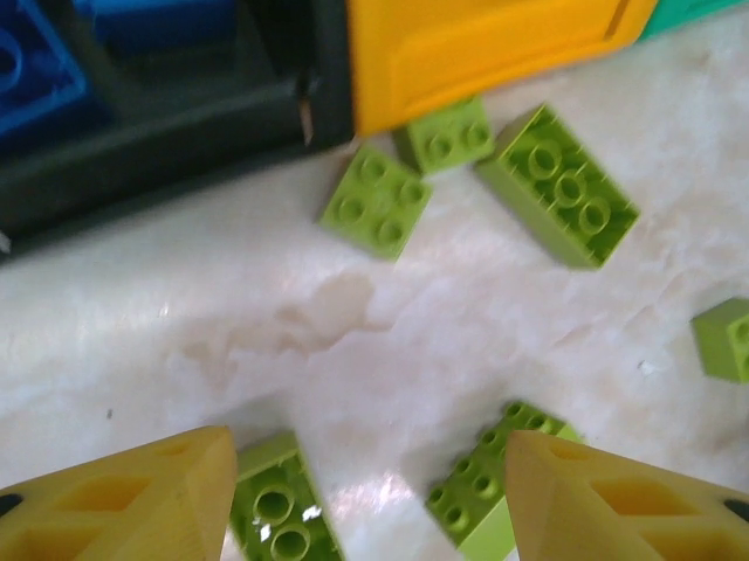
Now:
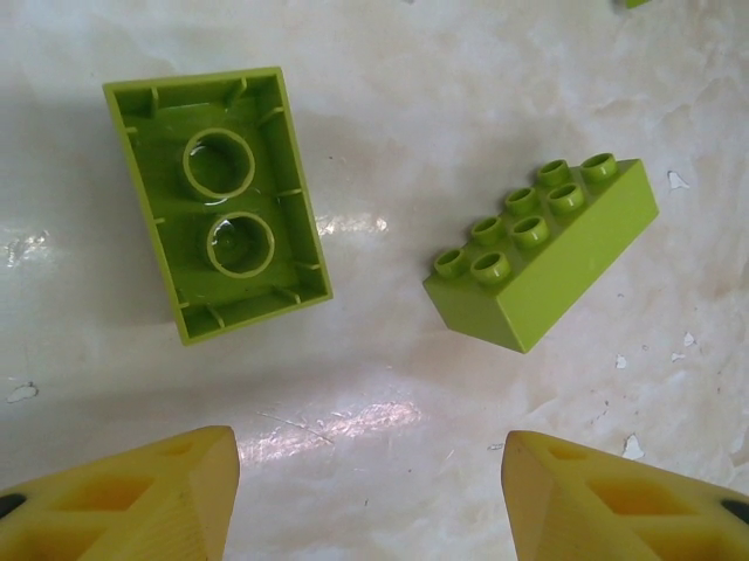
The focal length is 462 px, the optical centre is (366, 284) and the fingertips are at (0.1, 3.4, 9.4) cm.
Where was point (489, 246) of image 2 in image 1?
[457, 498]
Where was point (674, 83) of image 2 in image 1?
[632, 295]
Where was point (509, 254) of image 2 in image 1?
[471, 504]
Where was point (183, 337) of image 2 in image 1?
out of view
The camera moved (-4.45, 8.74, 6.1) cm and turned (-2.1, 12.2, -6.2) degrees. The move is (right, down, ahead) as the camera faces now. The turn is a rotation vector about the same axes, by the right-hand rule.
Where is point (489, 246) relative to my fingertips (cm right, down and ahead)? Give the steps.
Match in image 1: (457, 498)
Lens distortion: small
Without the rotation = (457, 498) rotated by (2.1, -12.2, 6.2) degrees = (335, 478)
Parallax in y = 478 - 246 = 232 px
Pixels from centre = 478 - 284 = 194 px
Depth = (focal length × move down - pixels from centre × move ahead) / parallax = (462 × 8.74 - 194 × 6.1) / 232 = (4037.88 - 1183.4) / 232 = 2854.48 / 232 = 12.3 cm
Right of the camera = (x - centre x) × depth / focal length = (489 - 366) × 12.3 / 462 = 3.3 cm
Down from the camera = (y - centre y) × depth / focal length = (246 - 284) × 12.3 / 462 = -1.0 cm
Offset = (right, down, depth) - fingertips = (3.3, -1.0, 12.3) - (0.1, 3.4, 9.4) = (3.2, -4.4, 2.9) cm
Between the fingers? no
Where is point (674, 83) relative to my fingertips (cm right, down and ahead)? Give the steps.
Match in image 1: (632, 295)
Lens distortion: small
Without the rotation = (632, 295) rotated by (2.1, -12.2, 6.2) degrees = (512, 299)
Parallax in y = 299 - 83 = 216 px
Pixels from centre = 299 - 284 = 15 px
Depth = (focal length × move down - pixels from centre × move ahead) / parallax = (462 × 8.74 - 15 × 6.1) / 216 = (4037.88 - 91.5) / 216 = 3946.38 / 216 = 18.3 cm
Right of the camera ≈ 12.4 cm
Down from the camera ≈ -8.1 cm
Offset = (right, down, depth) - fingertips = (12.4, -8.1, 18.3) - (0.1, 3.4, 9.4) = (12.3, -11.5, 8.9) cm
Between the fingers? no
